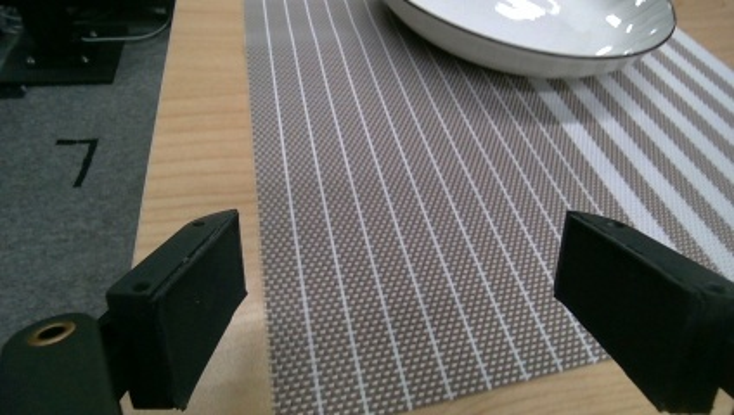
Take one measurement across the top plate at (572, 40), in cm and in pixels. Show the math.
Physical span ≈ 12.6 cm
Opposite edges: (428, 38), (667, 38)
Span in pixels = 667 - 428 = 239 px
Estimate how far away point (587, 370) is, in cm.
11.9
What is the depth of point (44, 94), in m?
1.082
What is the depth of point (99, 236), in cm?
84.8
